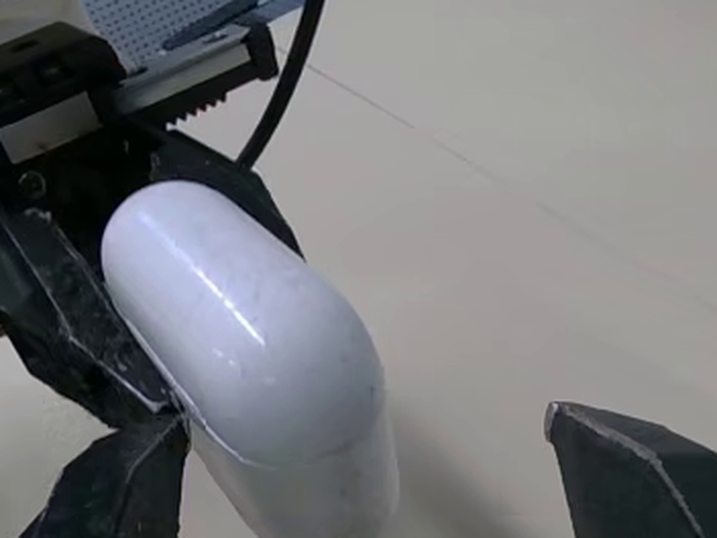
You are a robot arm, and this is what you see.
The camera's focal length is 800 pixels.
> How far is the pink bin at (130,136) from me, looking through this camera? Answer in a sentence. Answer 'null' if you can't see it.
null
> i need the depth for the spot at (190,331)
Answer in a sentence.
From where the picture was taken, the spot at (190,331) is about 8.9 cm away.
> So how far is the spot at (288,426) from the spot at (133,125)? Answer in a sentence.
The real-world distance between the spot at (288,426) and the spot at (133,125) is approximately 9.9 cm.
> earbud case visible?
yep
